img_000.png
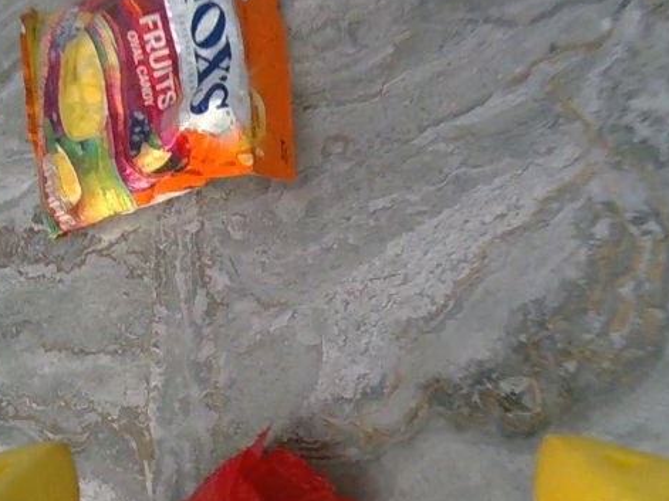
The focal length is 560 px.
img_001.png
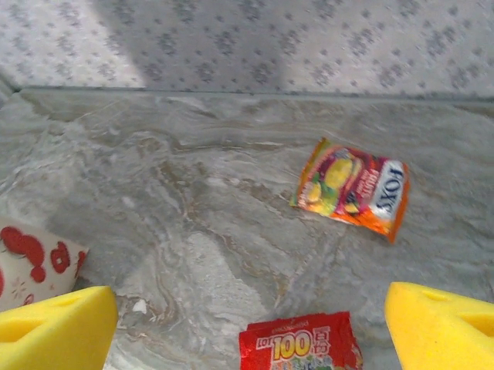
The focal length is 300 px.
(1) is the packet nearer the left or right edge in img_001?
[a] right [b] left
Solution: [a]
